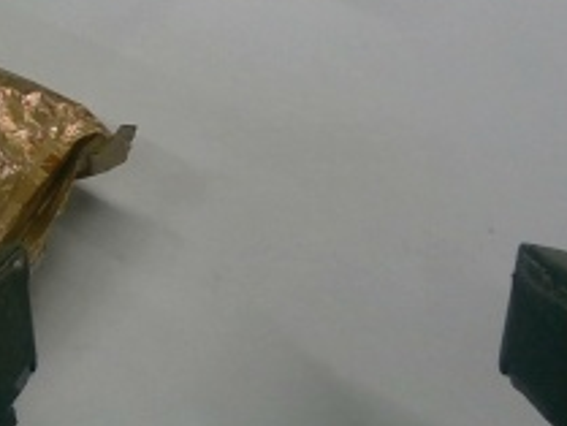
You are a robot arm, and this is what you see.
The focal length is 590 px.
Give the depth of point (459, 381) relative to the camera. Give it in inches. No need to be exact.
~6 inches

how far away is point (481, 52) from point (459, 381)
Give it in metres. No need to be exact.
~0.11 metres

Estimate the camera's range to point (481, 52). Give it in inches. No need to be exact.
~8 inches

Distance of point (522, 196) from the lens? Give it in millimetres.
~178 millimetres

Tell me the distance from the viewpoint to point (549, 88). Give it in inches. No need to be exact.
~8 inches

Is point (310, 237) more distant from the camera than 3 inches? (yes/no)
yes

